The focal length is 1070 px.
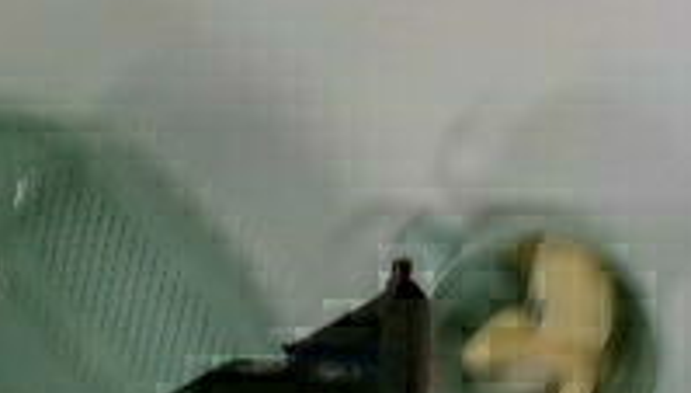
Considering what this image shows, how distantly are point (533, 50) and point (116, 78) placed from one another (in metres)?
0.20

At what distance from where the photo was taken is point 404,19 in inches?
20.71

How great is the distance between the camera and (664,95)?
50.4 centimetres

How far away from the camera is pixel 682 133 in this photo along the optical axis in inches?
19.85

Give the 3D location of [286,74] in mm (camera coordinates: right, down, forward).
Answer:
(-29, -60, 534)

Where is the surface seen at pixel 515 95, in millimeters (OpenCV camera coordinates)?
(83, -49, 515)

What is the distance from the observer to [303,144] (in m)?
0.53

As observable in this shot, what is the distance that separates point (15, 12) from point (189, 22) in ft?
0.28

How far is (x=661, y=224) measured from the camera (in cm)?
50.6

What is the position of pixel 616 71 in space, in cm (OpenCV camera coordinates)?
(13.1, -6.0, 50.6)

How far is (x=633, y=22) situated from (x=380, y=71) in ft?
0.42

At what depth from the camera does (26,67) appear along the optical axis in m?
0.54

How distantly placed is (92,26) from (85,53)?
1.4cm

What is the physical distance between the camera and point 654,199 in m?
0.51

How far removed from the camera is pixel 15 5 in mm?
543

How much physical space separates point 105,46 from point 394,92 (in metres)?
0.14

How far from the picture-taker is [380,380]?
123 mm

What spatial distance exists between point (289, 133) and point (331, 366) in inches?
16.11
